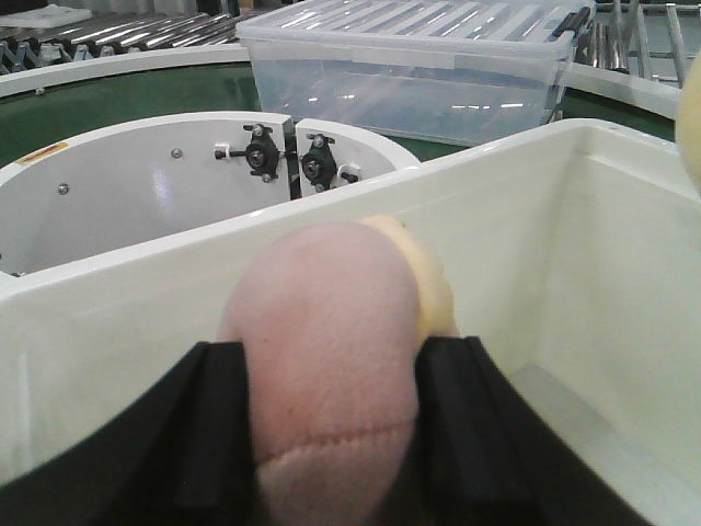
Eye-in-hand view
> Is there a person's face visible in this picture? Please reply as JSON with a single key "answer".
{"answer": "no"}
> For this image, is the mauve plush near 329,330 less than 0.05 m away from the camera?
No.
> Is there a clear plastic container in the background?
Yes, there is.
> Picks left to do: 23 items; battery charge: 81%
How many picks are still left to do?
23 items
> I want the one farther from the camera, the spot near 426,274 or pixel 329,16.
Pixel 329,16.
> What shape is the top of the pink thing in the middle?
Its top is smoothly rounded, like a dome.
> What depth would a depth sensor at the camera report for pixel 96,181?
0.957 m.
